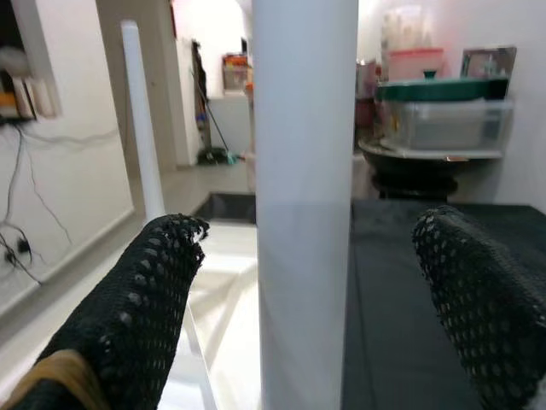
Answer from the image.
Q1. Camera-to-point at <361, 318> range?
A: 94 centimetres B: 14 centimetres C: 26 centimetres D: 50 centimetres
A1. D

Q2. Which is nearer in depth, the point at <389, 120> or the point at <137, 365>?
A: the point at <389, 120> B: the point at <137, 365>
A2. B

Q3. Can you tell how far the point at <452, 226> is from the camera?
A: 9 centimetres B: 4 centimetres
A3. A

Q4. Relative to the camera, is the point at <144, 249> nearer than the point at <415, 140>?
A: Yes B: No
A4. A

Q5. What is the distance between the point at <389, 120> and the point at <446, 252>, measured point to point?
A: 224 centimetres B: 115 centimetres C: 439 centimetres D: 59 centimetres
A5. B

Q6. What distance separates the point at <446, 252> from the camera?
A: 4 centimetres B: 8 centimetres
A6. B

